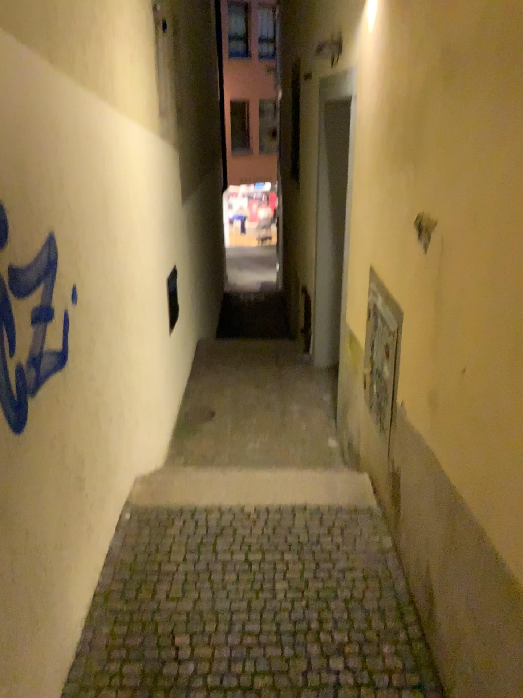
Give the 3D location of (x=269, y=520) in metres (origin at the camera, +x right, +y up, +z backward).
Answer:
(0.05, -0.92, -2.98)

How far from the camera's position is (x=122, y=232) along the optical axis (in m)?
3.11

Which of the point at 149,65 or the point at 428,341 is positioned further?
the point at 149,65

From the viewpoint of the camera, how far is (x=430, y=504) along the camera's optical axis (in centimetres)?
218

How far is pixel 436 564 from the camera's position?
2117mm

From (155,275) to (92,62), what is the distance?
67.4 inches

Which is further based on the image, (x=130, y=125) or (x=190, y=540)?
(x=130, y=125)

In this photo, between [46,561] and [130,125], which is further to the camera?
[130,125]

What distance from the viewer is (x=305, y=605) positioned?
2.38 metres

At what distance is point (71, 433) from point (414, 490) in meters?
1.40

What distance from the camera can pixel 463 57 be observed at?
5.86ft

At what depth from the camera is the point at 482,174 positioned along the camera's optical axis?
1.63m

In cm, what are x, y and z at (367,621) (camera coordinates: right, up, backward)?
(42, -110, -228)

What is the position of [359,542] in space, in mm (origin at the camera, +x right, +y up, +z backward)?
(468, -948, -2738)

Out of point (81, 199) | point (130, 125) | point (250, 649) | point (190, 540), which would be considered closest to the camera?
point (250, 649)

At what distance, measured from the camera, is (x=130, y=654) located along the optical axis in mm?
2176

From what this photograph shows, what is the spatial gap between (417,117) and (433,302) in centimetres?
77

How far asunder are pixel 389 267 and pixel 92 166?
145 centimetres

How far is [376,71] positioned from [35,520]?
277cm

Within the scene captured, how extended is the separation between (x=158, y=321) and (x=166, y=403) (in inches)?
29.4

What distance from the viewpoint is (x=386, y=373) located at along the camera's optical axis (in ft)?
9.46

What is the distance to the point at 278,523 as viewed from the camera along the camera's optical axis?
116 inches

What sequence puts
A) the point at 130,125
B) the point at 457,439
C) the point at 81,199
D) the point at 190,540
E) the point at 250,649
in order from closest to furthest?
the point at 457,439 → the point at 250,649 → the point at 81,199 → the point at 190,540 → the point at 130,125
